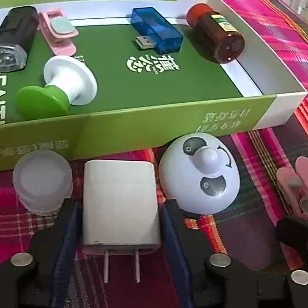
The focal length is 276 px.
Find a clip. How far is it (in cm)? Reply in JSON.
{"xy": [304, 191], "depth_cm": 12.4}
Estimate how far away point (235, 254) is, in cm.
12.0
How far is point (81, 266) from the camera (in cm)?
11.1
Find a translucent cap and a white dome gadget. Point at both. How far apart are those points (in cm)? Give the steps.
Translucent cap: pixel (43, 182), depth ~ 11.5 cm
White dome gadget: pixel (198, 180), depth ~ 12.6 cm
Difference in the image plane ~ 7.0 cm
Depth difference = 12.6 - 11.5 = 1.1 cm
Distance = sqrt(difference in the image plane**2 + depth difference**2) = sqrt(7.0**2 + 1.1**2) = 7.1 cm
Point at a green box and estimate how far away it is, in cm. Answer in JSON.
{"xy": [74, 137], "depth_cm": 12.4}
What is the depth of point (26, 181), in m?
0.12
